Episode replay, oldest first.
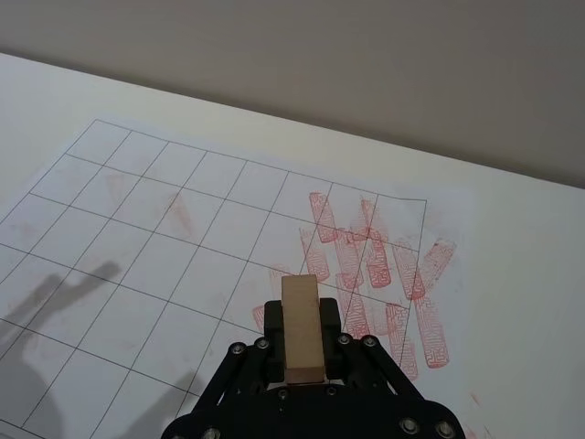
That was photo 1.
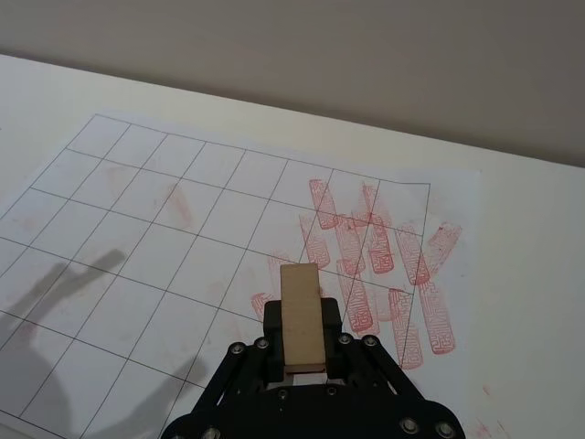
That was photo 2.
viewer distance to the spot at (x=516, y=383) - 17.1 centimetres.
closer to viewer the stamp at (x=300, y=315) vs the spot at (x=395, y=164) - The stamp at (x=300, y=315).
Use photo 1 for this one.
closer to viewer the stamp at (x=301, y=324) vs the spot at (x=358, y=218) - The stamp at (x=301, y=324).
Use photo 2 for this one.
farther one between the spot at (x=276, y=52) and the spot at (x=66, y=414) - The spot at (x=276, y=52).
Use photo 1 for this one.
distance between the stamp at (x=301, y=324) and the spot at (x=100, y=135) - 19.7 centimetres.
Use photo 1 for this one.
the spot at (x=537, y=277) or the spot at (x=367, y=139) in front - The spot at (x=537, y=277).
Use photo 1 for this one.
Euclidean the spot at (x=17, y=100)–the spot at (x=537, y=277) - 37.4 centimetres.
